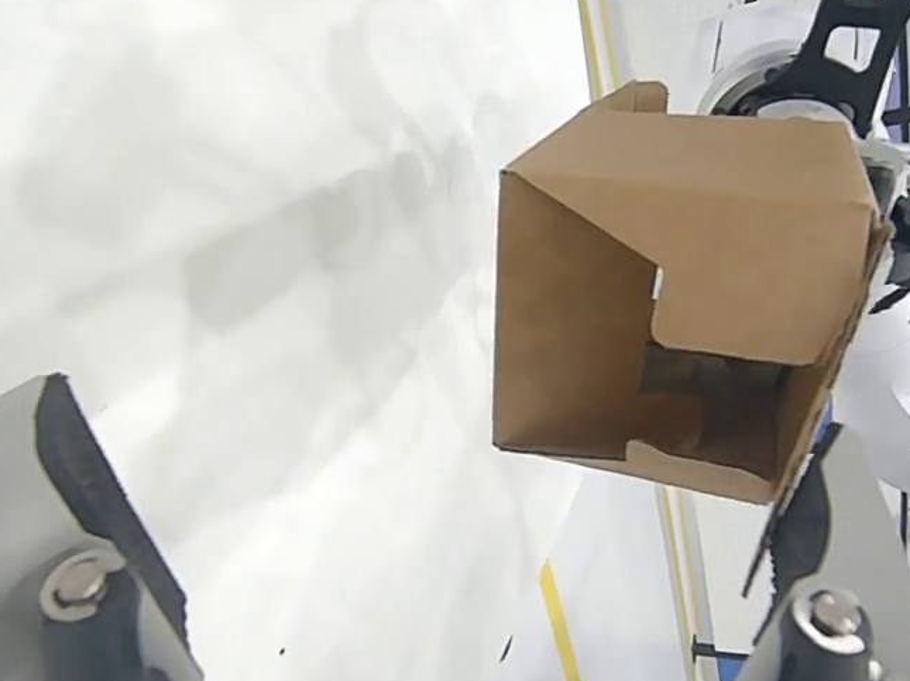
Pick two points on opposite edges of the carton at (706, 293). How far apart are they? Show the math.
Actual size ≈ 8.1 cm
Edges: (498, 250), (856, 325)
Apparent size = √((856 − 498)² + (325 − 250)²) = 366 px
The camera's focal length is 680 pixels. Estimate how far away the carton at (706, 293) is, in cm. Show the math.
Depth = focal length × actual size / apparent size = 680 × 8.1 / 366 = 15.0 cm
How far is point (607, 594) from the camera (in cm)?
264.9
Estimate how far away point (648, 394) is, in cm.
19.3
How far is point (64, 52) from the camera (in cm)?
18.2
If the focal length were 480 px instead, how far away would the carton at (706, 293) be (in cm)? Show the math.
Depth = focal length × actual size / apparent size = 480 × 8.1 / 366 = 10.6 cm
